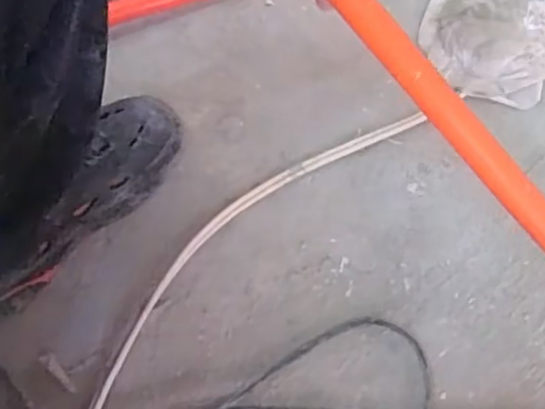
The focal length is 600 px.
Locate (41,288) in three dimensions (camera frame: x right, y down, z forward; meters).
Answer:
(-0.216, 0.080, 0.647)

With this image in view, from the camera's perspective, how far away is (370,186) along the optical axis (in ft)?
1.967

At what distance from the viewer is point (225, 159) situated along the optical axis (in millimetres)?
655

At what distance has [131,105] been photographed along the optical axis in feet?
2.172

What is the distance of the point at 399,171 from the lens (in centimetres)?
59.8

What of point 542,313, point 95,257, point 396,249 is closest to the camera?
point 542,313

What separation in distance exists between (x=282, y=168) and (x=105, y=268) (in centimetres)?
20.1

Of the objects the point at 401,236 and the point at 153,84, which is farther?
the point at 153,84

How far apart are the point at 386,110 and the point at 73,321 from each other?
0.368 m

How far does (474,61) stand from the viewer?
0.603 metres

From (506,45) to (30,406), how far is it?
1.871 ft

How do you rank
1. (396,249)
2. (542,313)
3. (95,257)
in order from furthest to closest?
(95,257) → (396,249) → (542,313)

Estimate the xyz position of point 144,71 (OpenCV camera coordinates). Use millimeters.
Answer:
(-139, -153, 726)

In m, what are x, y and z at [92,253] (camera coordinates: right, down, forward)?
(-0.174, 0.048, 0.659)

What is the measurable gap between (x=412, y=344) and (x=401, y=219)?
0.120 metres

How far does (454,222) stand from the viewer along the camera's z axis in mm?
564

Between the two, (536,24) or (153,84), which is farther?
(153,84)

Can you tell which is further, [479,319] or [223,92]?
[223,92]

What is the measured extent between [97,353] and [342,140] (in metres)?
0.307

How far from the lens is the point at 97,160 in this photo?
0.631 metres

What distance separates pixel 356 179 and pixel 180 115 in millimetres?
217

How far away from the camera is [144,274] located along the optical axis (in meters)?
0.636

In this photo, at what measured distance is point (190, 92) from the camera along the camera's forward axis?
2.311 feet
